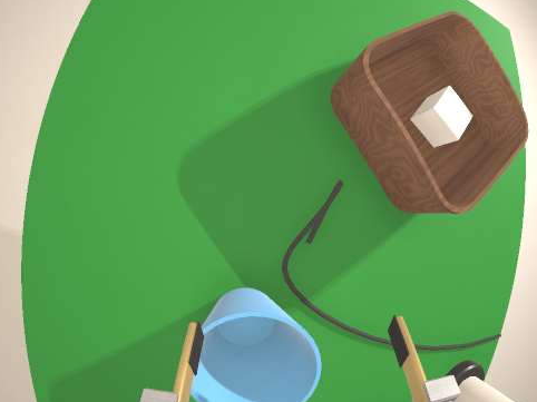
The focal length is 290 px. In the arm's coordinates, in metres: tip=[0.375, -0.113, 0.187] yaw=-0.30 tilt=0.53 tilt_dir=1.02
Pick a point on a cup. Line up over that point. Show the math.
Cup: pixel (254, 361)
Where the gripper would land: (264, 270)
Offset right in the image ≈ -0.014 m
Offset up in the image ≈ -0.080 m
Image right, in the arm's axes = (cos(yaw), sin(yaw)) = (cos(-0.30), sin(-0.30)) = (0.955, -0.296)
Image up, in the arm's axes = (-sin(yaw), cos(yaw)) = (0.296, 0.955)
Move = offset right × image right + offset up × image up = -0.014 × (0.955, -0.296) + (-0.080) × (0.296, 0.955) = (-0.037, -0.072) m
New position = tip + move = (0.375, -0.113) + (-0.037, -0.072) = (0.338, -0.185) m
Length of the move = √((-0.037)² + (-0.072)²) = 0.081 m
Lined up already (within 0.02 m)? 0.081 ≥ 0.02, so no
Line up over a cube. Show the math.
Cube: pixel (442, 117)
Where the gripper would land: (264, 270)
Offset right in the image ≈ 0.177 m
Offset up in the image ≈ 0.151 m
Image right, in the arm's axes = (cos(yaw), sin(yaw)) = (cos(-0.30), sin(-0.30)) = (0.955, -0.296)
Image up, in the arm's axes = (-sin(yaw), cos(yaw)) = (0.296, 0.955)
Move = offset right × image right + offset up × image up = 0.177 × (0.955, -0.296) + 0.151 × (0.296, 0.955) = (0.214, 0.092) m
New position = tip + move = (0.375, -0.113) + (0.214, 0.092) = (0.589, -0.021) m
Length of the move = √(0.214² + 0.092²) = 0.233 m
Lined up already (within 0.02 m)? 0.233 ≥ 0.02, so no
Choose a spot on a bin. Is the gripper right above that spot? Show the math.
Bin: pixel (407, 91)
Where the gripper would land: (264, 270)
Offset right in the image ≈ 0.166 m
Offset up in the image ≈ 0.194 m
Image right, in the arm's axes = (cos(yaw), sin(yaw)) = (cos(-0.30), sin(-0.30)) = (0.955, -0.296)
Image up, in the arm's axes = (-sin(yaw), cos(yaw)) = (0.296, 0.955)
Move = offset right × image right + offset up × image up = 0.166 × (0.955, -0.296) + 0.194 × (0.296, 0.955) = (0.216, 0.136) m
New position = tip + move = (0.375, -0.113) + (0.216, 0.136) = (0.591, 0.023) m
Length of the move = √(0.216² + 0.136²) = 0.255 m
Lined up (within 0.02 m)? 0.255 ≥ 0.02, so no
